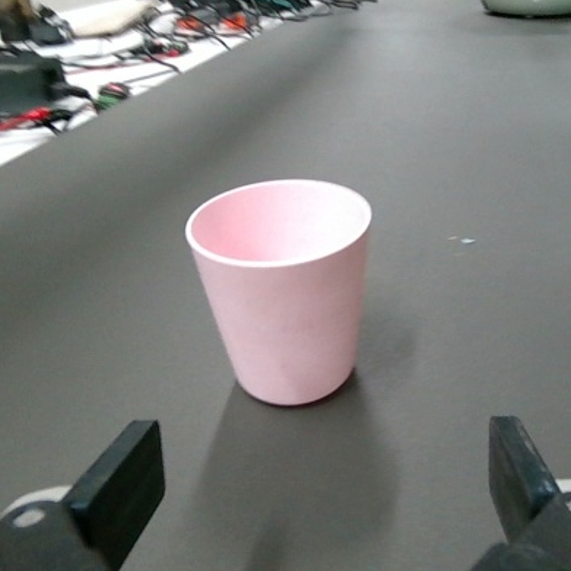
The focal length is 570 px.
By how much should the gripper move forward to bring its tips level with the pink cup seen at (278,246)?
A. 88 cm
B. 23 cm
C. 11 cm
D. 45 cm

C.

Is the gripper lined up with the pink cup to within 2.8 cm?
A. Yes
B. No

B.

